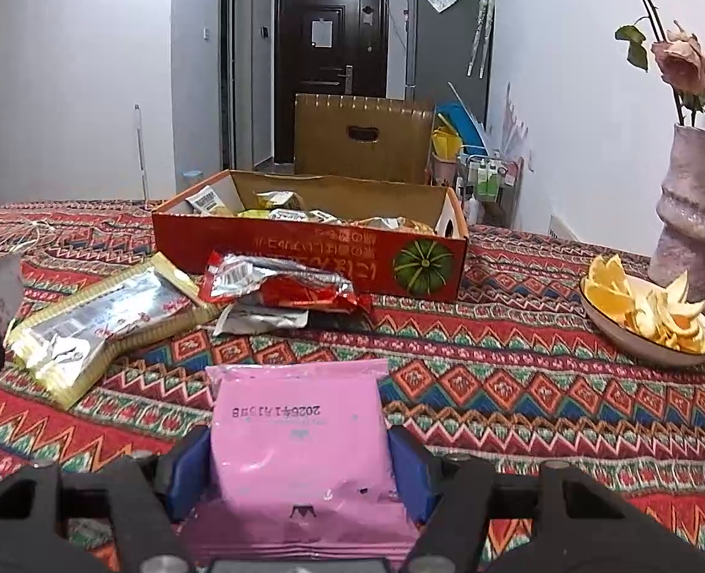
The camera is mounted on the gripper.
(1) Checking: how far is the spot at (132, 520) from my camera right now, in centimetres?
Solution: Depth: 6.1 centimetres.
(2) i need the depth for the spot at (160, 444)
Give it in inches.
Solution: About 9.7 inches from the camera.
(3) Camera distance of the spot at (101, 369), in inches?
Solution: The camera is 11.6 inches from the spot at (101, 369).
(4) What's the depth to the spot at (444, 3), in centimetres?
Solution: Around 250.0 centimetres.
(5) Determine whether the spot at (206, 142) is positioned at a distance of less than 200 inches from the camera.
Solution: Yep.
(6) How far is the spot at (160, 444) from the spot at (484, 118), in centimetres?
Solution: 301.7 centimetres
